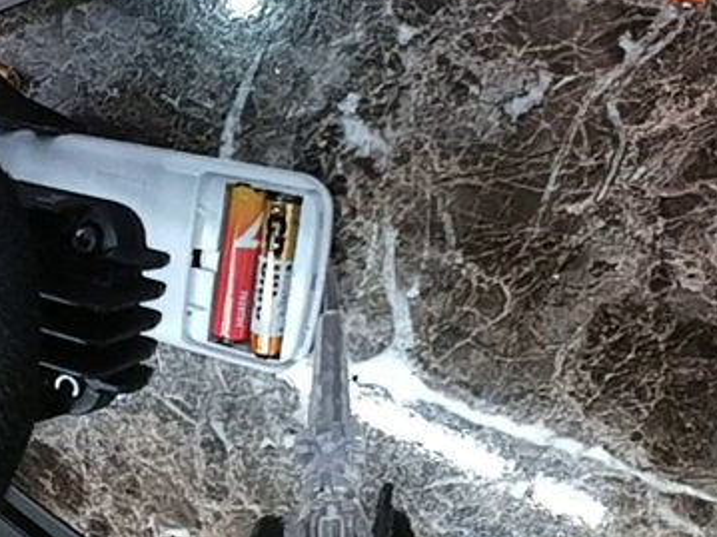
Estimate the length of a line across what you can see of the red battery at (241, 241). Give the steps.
Real span ≈ 4.3 cm
Opposite edges: (229, 342), (248, 186)
Span in pixels = sqrt((248 - 229)^2 + (342 - 186)^2) = 157 px
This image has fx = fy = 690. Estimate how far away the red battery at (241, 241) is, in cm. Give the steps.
Distance = focal length * real span / span in pixels = 690 * 4.3 / 157 = 18.9 cm
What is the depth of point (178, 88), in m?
0.20
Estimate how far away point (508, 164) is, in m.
0.18
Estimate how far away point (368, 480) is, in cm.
18.6
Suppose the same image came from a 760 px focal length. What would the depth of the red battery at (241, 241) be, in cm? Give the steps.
Distance = focal length * real span / span in pixels = 760 * 4.3 / 157 = 20.8 cm
